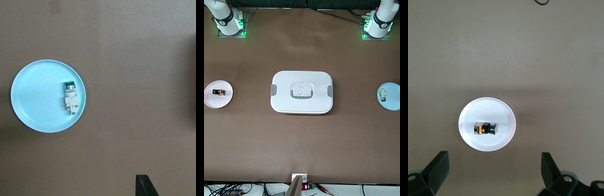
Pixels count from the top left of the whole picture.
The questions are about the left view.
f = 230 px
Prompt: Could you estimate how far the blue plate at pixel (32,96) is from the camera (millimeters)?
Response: Somewhere near 579 mm.

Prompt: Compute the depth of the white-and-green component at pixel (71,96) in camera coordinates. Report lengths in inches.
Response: Somewhere near 21.9 in.

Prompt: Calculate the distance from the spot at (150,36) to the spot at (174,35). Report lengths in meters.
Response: That's roughly 0.058 m.

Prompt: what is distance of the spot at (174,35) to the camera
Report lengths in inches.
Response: Around 22.6 in.

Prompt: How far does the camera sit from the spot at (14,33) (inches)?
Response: 21.4 in, roughly.

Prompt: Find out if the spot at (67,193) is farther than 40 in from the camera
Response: No

